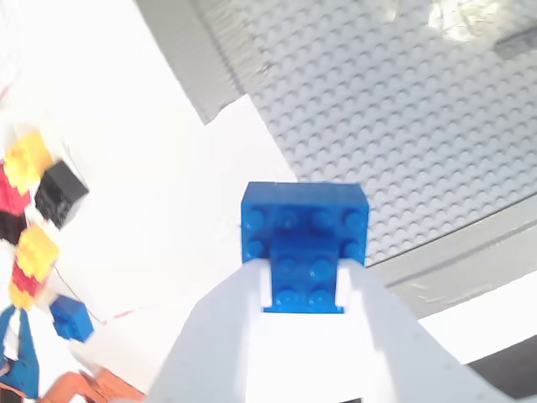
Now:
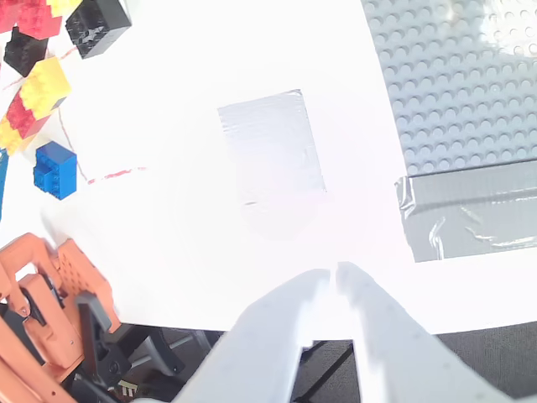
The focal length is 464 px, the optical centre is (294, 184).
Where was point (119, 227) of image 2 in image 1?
[139, 354]
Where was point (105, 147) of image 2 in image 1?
[105, 293]
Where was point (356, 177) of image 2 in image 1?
hidden
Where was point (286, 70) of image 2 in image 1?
[226, 209]
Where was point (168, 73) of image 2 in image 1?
[133, 228]
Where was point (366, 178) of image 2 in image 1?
hidden
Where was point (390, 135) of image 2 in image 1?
hidden
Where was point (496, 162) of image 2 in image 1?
[428, 237]
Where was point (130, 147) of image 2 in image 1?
[125, 291]
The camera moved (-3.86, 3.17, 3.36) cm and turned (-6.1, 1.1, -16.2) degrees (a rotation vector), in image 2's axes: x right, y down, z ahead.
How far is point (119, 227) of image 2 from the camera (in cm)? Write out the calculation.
Match in image 1: (139, 354)
Lens distortion: too large to triangulate
Estimated depth ≈ 32.0 cm
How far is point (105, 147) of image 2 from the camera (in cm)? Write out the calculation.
Match in image 1: (105, 293)
Lens distortion: too large to triangulate
Estimated depth ≈ 29.4 cm
